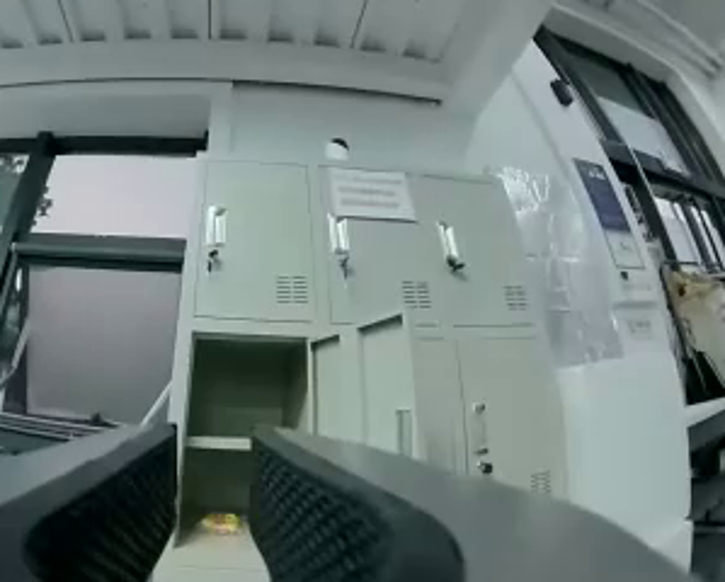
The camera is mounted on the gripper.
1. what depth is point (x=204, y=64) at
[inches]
Roughly 55 inches.
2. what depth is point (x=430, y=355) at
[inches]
Roughly 33 inches.
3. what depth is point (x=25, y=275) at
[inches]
Roughly 45 inches.
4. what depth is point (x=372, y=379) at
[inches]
Roughly 25 inches.
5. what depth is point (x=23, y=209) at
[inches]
Roughly 45 inches.
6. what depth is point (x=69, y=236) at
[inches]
Roughly 47 inches.
